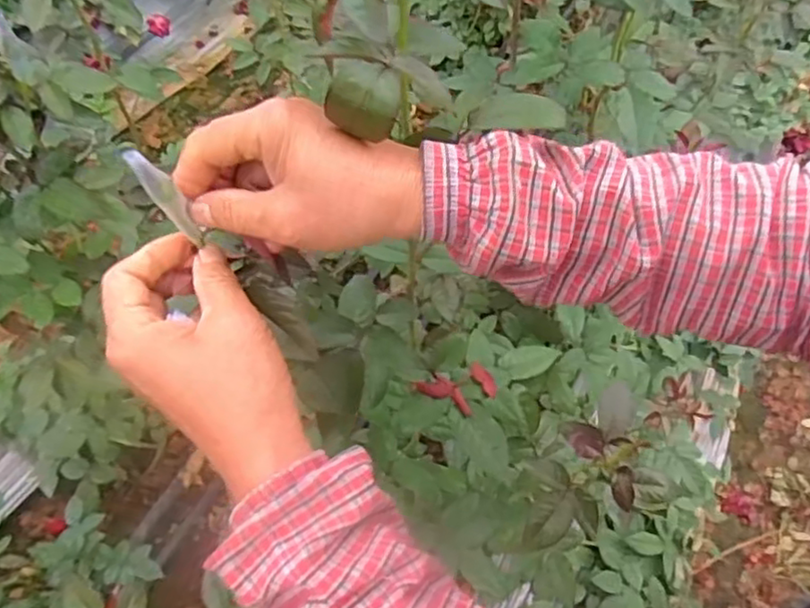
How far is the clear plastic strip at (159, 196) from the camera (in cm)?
35.0
